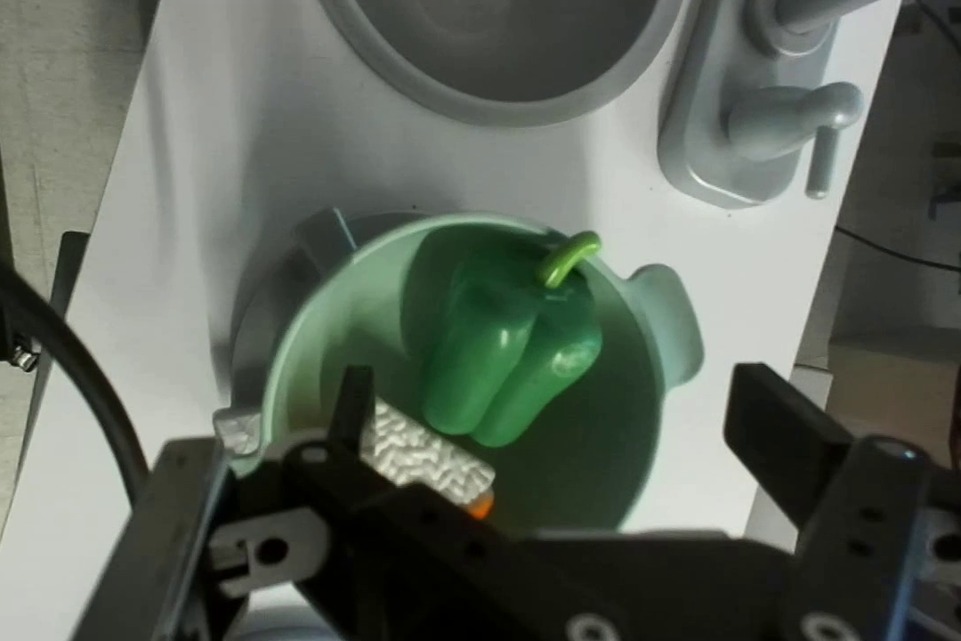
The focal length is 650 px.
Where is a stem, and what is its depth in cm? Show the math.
Location: (568, 259)
Endpoints: (542, 281), (595, 232)
Apparent span = √((595 − 542)² + (281 − 232)²) = 72 px
Physical span ≈ 1.9 cm
Distance = focal length × physical span ÷ apparent span = 650 × 1.9 ÷ 72 = 17.2 cm
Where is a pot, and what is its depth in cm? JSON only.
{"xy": [596, 472], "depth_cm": 19.7}
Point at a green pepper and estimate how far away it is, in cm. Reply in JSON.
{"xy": [506, 352], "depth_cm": 17.2}
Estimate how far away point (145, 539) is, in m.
0.092
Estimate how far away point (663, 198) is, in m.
0.273
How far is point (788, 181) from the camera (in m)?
0.265
